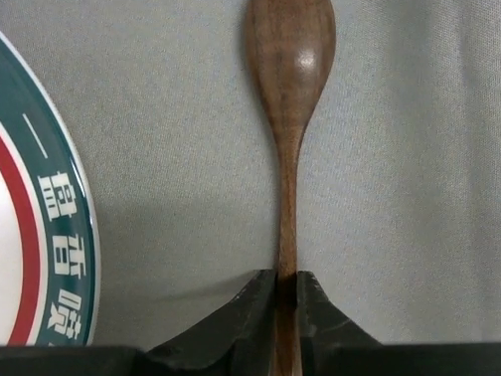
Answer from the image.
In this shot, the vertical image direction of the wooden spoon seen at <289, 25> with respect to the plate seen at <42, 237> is up.
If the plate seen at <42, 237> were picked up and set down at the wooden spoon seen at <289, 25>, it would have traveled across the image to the right.
